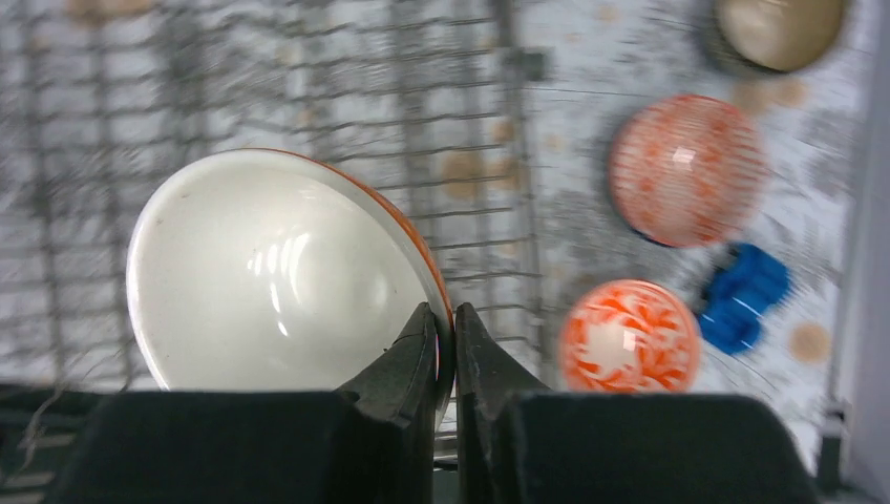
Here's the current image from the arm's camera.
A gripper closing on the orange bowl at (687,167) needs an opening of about 119mm.
